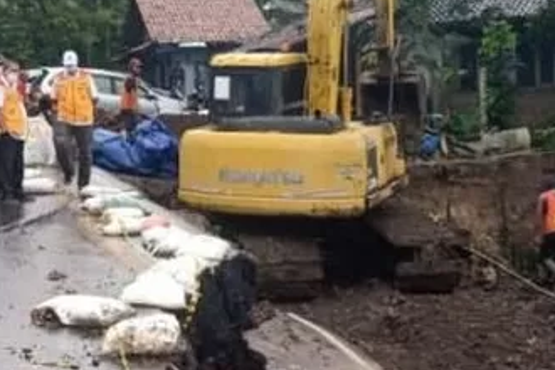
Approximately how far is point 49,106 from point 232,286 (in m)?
11.8

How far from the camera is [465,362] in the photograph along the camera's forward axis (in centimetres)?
1311

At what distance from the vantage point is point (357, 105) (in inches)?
700

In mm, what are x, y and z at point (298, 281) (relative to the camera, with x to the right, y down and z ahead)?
(252, 1162, 15686)

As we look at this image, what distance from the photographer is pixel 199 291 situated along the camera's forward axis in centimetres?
1017

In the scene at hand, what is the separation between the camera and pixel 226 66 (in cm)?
1721

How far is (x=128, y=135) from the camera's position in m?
21.8

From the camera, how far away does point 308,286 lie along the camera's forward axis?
1583 cm

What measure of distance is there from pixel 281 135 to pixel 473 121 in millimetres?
17504

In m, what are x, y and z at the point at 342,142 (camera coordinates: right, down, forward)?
(0.73, -0.49, 14.98)

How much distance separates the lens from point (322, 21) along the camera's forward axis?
55.2ft

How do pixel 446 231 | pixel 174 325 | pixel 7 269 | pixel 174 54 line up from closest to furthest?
pixel 174 325
pixel 7 269
pixel 446 231
pixel 174 54

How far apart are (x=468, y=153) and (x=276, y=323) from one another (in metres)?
17.2

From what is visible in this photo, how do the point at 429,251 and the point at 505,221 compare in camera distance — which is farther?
the point at 505,221

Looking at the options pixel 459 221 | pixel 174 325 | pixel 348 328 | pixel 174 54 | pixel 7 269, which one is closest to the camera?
pixel 174 325

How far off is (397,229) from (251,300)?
4724 millimetres

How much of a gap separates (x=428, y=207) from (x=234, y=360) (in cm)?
1499

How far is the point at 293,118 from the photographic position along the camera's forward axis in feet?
52.0

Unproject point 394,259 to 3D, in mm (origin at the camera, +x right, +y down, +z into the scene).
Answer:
(1501, 967, 16937)

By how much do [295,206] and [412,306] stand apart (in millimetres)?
1996

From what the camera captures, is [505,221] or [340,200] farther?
[505,221]

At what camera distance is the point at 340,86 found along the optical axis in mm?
16939

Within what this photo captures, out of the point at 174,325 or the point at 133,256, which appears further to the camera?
the point at 133,256
